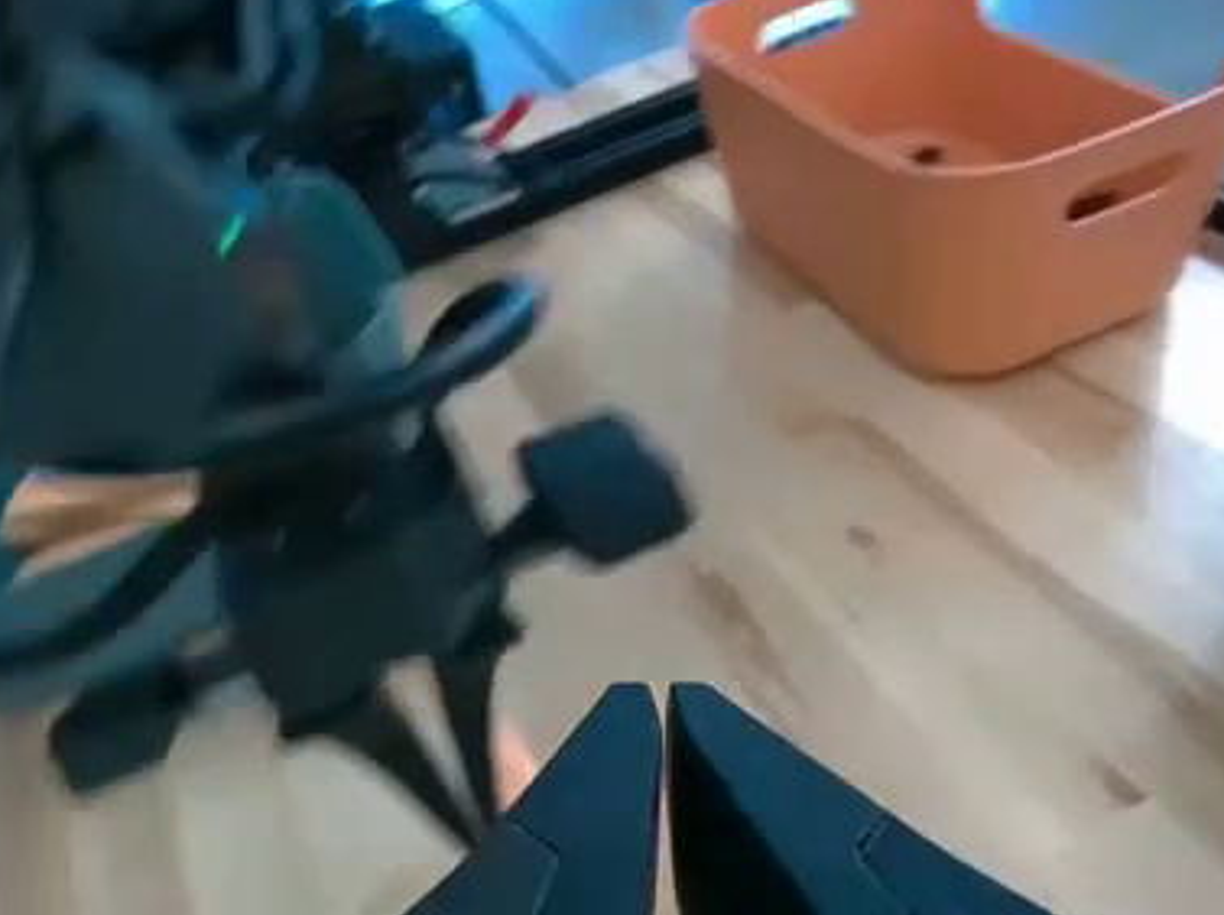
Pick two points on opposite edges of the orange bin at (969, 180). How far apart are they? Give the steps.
Actual span ≈ 24.7 cm
Edge pixels: (713, 135), (1199, 221)
Apparent span = √((1199 − 713)² + (221 − 135)²) = 494 px
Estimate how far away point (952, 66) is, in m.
0.640
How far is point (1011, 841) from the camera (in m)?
0.346
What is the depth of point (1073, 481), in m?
0.452
